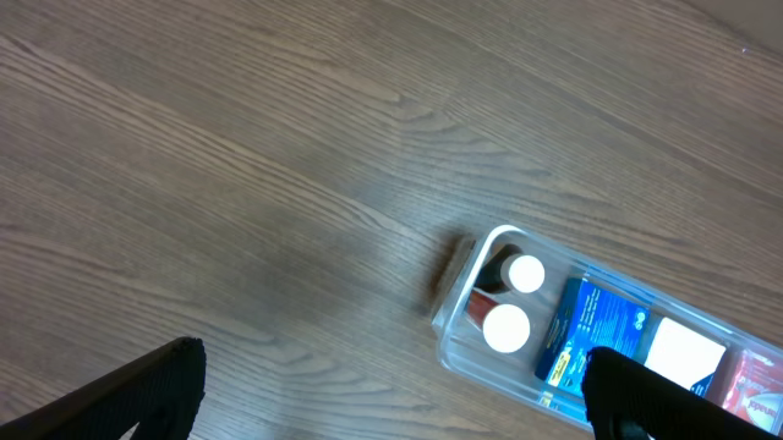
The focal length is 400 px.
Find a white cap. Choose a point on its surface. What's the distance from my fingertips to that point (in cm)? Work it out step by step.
Where the fingertips would meet: at (389, 361), depth: about 9.5 cm
White cap: at (507, 323), depth: about 28.3 cm
Ahead = object depth - fingertip depth = 28.3 - 9.5 = 18.8 cm
Right of the fingertips: about 8.2 cm
Down from the fingertips: about 3.9 cm
Straight-line distance = sqrt(ahead^2 + right^2 + down^2) = sqrt(18.8^2 + 8.2^2 + 3.9^2) = 20.9 cm
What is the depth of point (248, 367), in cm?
39.8
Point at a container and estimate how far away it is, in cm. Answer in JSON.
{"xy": [664, 329], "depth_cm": 39.7}
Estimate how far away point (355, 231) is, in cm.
41.2
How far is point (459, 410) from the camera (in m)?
0.421
